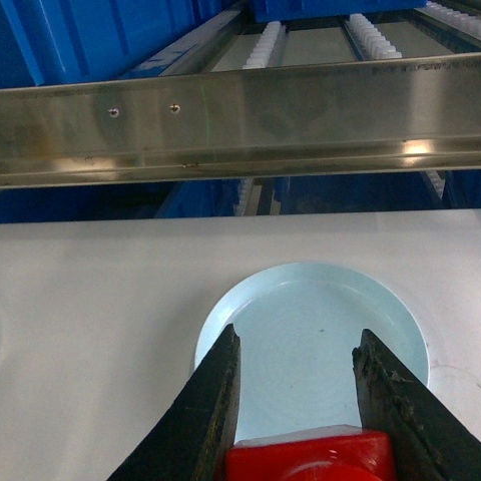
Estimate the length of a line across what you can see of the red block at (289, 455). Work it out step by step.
True size ≈ 3.1 cm
Edges: (226, 455), (392, 455)
Size in pixels = 392 − 226 = 166 px
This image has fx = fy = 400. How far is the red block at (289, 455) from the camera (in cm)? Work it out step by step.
Depth = focal length × true size ÷ size in pixels = 400 × 3.1 ÷ 166 = 7.5 cm
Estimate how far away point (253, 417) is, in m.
0.308
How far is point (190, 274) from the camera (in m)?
0.424
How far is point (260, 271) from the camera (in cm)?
41.8
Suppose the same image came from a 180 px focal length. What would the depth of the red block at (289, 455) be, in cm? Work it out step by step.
Depth = focal length × true size ÷ size in pixels = 180 × 3.1 ÷ 166 = 3.4 cm
